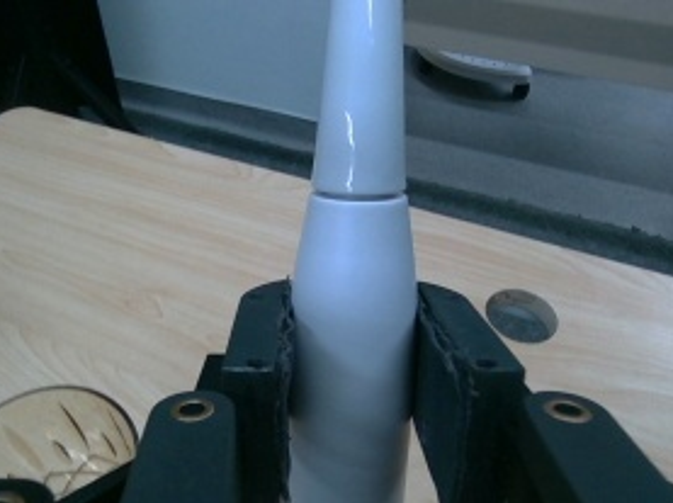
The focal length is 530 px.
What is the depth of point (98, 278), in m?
0.397
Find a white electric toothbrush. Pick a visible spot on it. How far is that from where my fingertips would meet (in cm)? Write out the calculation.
Where the fingertips would meet: pixel (346, 331), depth: about 11.2 cm
White electric toothbrush: pixel (353, 283), depth: about 8.7 cm
Ahead = object depth - fingertip depth = 8.7 - 11.2 = -2.5 cm
Right of the fingertips: about -0.1 cm
Down from the fingertips: about -1.0 cm
Straight-line distance = sqrt(ahead^2 + right^2 + down^2) = sqrt((-2.5)^2 + (-0.1)^2 + (-1.0)^2) = 2.7 cm
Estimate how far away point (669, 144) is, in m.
1.492
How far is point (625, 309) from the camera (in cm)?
37.2
